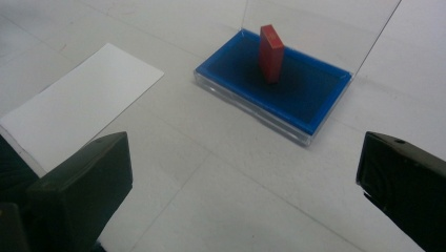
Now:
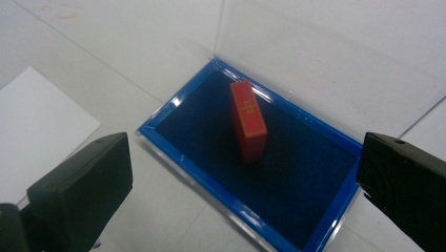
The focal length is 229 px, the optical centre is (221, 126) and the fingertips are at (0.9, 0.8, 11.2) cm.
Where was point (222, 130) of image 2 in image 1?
[251, 68]
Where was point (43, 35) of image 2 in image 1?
[113, 24]
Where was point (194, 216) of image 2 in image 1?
[235, 119]
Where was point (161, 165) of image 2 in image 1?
[210, 93]
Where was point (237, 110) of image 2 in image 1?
[266, 38]
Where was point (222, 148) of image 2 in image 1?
[253, 76]
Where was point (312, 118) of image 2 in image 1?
[310, 58]
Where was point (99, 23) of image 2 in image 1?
[153, 16]
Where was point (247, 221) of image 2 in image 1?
[272, 111]
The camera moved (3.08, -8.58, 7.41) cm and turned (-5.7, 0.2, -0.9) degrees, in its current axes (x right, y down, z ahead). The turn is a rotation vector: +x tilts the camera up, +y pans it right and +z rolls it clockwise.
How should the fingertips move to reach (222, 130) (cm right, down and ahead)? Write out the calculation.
In image 1: (251, 68)
Lens distortion: small
Without the rotation = (251, 68) rotated by (5.7, -0.2, 0.9) degrees = (252, 44)
Parallax in y = 44 − 130 = -86 px
Pixels from centre = 44 − 126 = -82 px
Depth = (focal length × move down − pixels from centre × move ahead) ÷ parallax = (229 × (-8.58) − (-82) × 7.41) ÷ (-86) = (-1964.82 − (-607.62)) ÷ (-86) = -1357.2 ÷ (-86) = 15.8 cm
Right of the camera = (x − centre x) × depth ÷ focal length = (222 − 221) × 15.8 ÷ 229 = 0.1 cm
Down from the camera = (y − centre y) × depth ÷ focal length = (130 − 126) × 15.8 ÷ 229 = 0.3 cm
Offset = (right, down, depth) − fingertips = (0.1, 0.3, 15.8) − (0.9, 0.8, 11.2) = (-0.8, -0.5, 4.6) cm
Between the fingers? no
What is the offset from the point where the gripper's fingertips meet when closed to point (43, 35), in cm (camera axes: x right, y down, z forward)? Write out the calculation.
In image 1: (113, 24)
Lens distortion: small
Without the rotation = (113, 24) rotated by (5.7, -0.2, 0.9) degrees = (108, -7)
Parallax in x = 108 − 43 = 65 px
Pixels from centre = 108 − 221 = -113 px
Depth = (focal length × move right − pixels from centre × move ahead) ÷ parallax = (229 × 3.08 − (-113) × 7.41) ÷ 65 = (705.32 − (-837.33)) ÷ 65 = 1542.65 ÷ 65 = 23.7 cm
Right of the camera ≈ -18.7 cm
Down from the camera ≈ -9.6 cm
Offset = (right, down, depth) − fingertips = (-18.7, -9.6, 23.7) − (0.9, 0.8, 11.2) = (-19.6, -10.4, 12.5) cm
Between the fingers? no
